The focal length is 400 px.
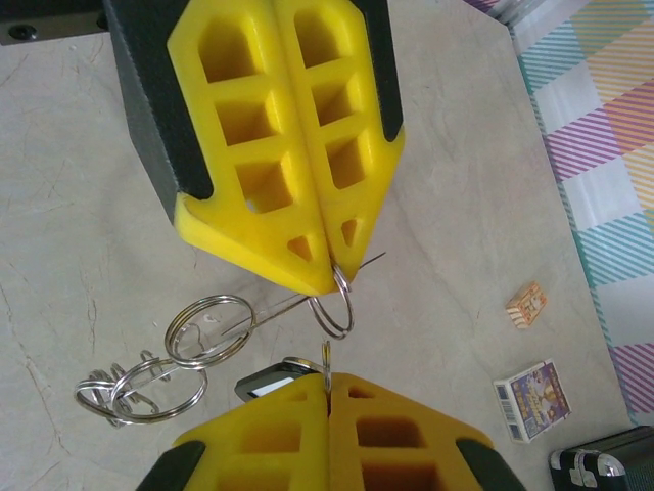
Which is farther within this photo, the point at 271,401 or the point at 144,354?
the point at 144,354

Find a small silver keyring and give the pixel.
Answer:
[351, 312]

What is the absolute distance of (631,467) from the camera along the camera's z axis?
14.19 inches

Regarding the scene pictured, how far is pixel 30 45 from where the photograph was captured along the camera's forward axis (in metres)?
0.27

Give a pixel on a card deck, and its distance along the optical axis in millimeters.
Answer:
(533, 399), 397 millimeters

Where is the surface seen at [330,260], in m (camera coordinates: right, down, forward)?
(0.002, 0.003, 0.087)

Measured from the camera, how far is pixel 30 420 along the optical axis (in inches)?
8.23

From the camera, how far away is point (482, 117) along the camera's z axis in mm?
563

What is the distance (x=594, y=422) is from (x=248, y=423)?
1.792 feet

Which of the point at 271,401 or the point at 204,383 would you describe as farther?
the point at 204,383

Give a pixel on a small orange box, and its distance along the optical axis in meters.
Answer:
(526,304), 0.449 meters

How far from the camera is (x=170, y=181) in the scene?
73 millimetres

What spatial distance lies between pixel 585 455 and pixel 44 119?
1.724 feet

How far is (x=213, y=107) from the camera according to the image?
7.0cm

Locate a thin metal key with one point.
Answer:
(326,358)

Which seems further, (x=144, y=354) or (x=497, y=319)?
(x=497, y=319)

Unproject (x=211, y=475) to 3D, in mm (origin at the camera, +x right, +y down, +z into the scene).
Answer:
(-16, 32, 56)

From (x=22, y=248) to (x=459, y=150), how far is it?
1.498 ft

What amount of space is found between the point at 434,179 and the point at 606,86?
377 millimetres

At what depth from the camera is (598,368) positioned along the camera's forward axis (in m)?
0.51

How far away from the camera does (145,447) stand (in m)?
0.23
